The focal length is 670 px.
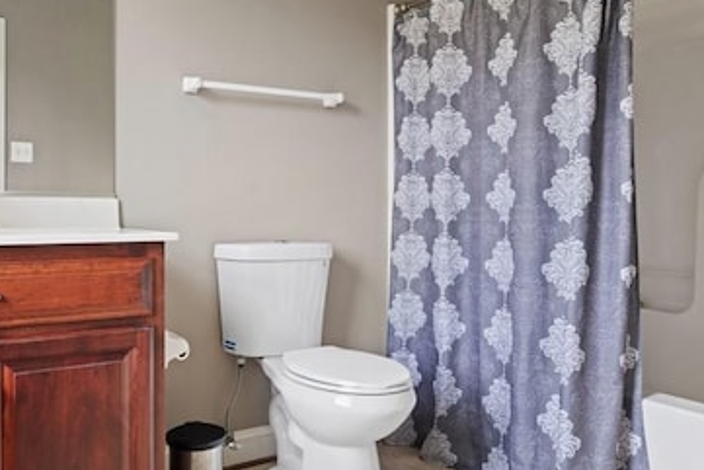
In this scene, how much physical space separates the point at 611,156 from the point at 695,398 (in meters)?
0.91

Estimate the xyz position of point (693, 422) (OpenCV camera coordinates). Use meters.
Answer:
(0.85, 0.47, 1.77)

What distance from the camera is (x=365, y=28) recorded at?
2.71m

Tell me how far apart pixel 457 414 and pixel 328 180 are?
990mm

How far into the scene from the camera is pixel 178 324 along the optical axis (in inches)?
89.1

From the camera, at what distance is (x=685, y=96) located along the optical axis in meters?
2.43

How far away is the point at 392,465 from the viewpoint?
249cm

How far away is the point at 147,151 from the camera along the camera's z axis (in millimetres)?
2171

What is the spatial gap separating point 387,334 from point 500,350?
1.96ft

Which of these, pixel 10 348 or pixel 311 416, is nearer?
pixel 10 348

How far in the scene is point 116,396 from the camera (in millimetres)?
1637

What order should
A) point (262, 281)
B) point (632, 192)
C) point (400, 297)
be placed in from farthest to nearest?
point (400, 297), point (262, 281), point (632, 192)

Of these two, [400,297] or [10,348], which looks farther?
[400,297]

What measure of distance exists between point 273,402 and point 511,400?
31.1 inches

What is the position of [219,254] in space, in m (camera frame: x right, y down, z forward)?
(-0.46, 0.07, 2.27)

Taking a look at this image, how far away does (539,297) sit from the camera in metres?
2.12

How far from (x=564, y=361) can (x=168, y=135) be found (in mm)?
1432

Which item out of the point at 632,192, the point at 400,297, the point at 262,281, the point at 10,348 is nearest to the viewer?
the point at 10,348

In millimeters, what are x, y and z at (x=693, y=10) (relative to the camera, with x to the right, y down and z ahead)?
(1170, -776, 2393)

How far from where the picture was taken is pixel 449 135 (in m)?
2.46

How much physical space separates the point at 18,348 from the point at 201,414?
0.94 meters

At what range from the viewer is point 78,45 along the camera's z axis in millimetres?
2046

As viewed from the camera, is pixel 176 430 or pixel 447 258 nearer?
pixel 176 430
